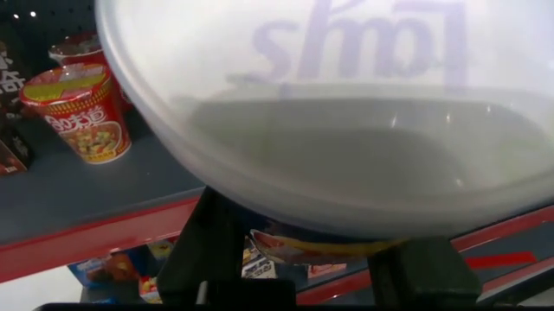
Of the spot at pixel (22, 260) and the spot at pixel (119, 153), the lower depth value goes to the spot at pixel (22, 260).
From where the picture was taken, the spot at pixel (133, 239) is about 31.5cm away.
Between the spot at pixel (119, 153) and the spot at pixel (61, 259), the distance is 13.6cm.
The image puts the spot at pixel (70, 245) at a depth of 30.1cm.
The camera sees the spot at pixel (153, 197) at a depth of 32.2cm.
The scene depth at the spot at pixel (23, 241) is 29.0cm.
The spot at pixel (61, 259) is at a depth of 30.4cm.
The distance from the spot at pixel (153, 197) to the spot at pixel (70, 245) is 9.7cm.
